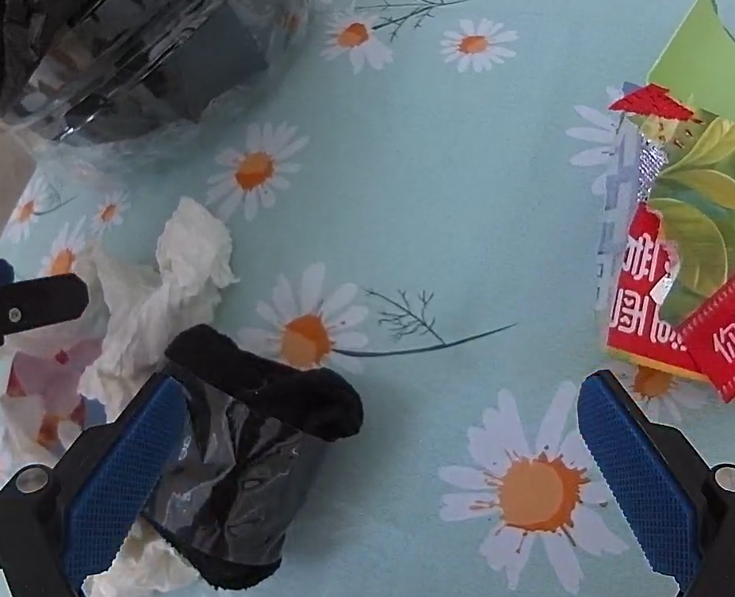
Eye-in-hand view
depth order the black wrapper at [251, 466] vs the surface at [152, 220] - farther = surface at [152, 220]
